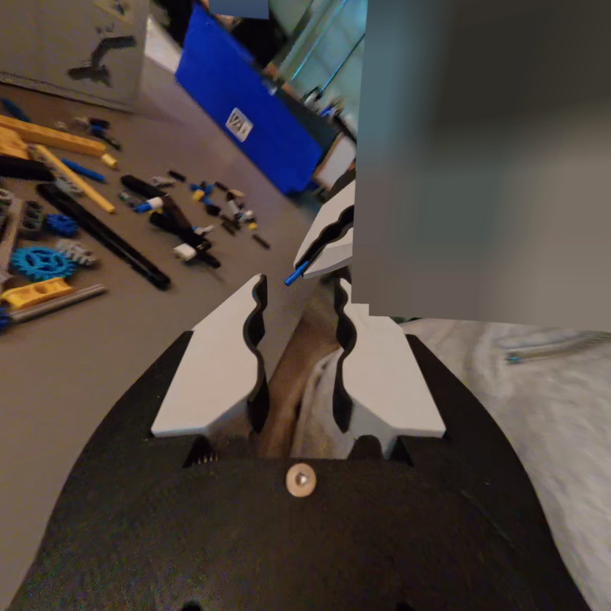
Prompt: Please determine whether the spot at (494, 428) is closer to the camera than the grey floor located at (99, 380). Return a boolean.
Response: true

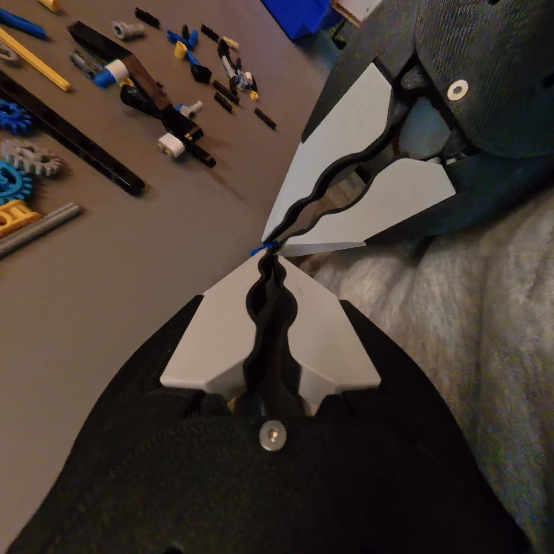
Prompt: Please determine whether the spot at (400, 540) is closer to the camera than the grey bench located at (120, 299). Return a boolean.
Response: true

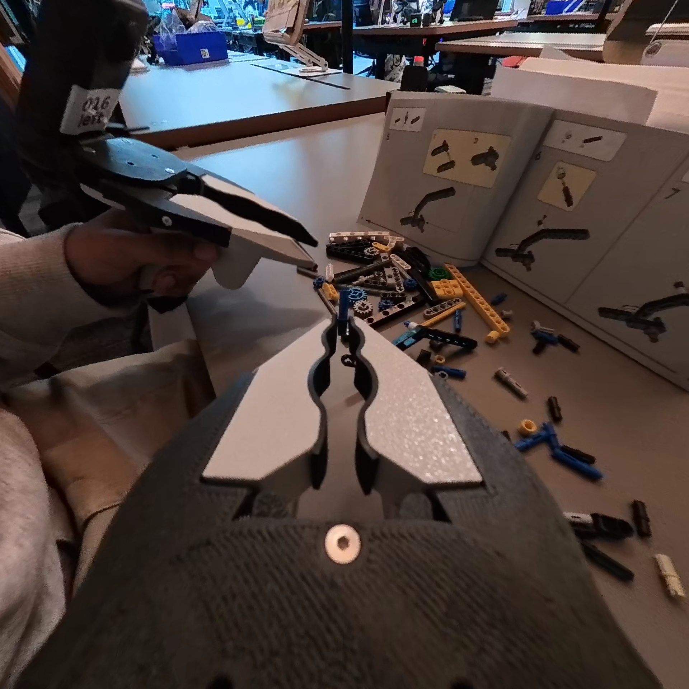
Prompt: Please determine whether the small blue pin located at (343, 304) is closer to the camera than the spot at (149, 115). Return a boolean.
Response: true

